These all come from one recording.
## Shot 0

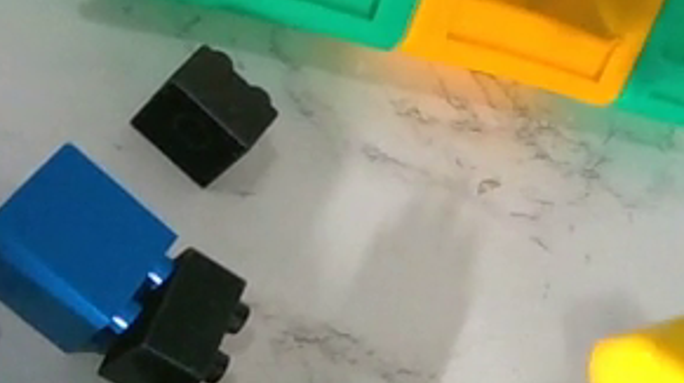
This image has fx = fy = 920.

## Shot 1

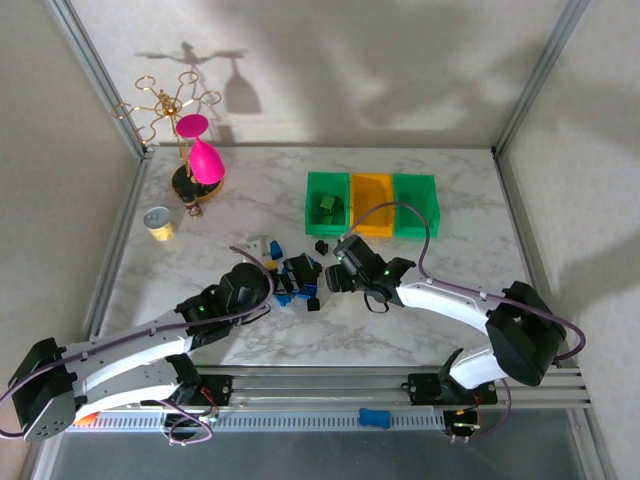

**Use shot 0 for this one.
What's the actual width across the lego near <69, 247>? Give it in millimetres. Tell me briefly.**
The lego near <69, 247> is roughly 41 mm across.

